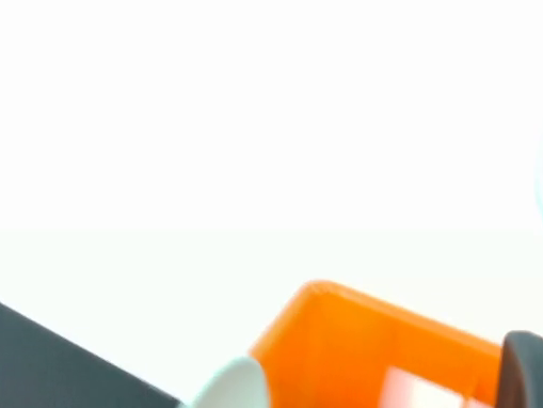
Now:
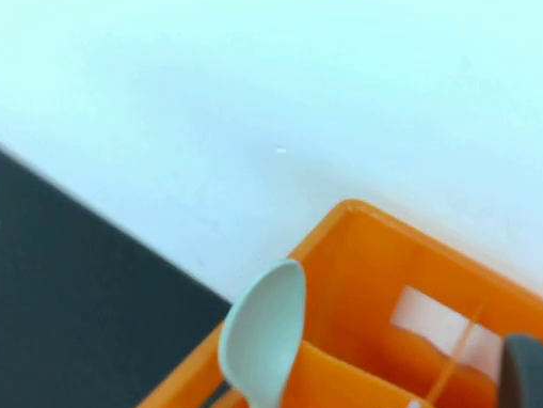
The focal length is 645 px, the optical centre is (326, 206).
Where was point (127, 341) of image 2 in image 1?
out of view
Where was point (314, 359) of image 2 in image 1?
out of view
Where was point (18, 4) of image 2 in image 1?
out of view
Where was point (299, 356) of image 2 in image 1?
out of view
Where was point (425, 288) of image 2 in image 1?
[409, 368]
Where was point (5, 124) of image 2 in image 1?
out of view
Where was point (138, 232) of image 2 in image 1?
[97, 346]
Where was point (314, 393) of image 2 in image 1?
out of view
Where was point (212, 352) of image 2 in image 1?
out of view
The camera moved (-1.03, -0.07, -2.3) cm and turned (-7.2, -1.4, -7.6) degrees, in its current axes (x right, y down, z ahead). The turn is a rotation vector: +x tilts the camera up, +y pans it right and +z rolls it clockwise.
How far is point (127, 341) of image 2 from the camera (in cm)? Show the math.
In image 1: out of view, so can't triangulate
Depth ≈ 35.5 cm
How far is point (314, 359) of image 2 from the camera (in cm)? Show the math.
In image 1: out of view, so can't triangulate
Depth ≈ 22.7 cm
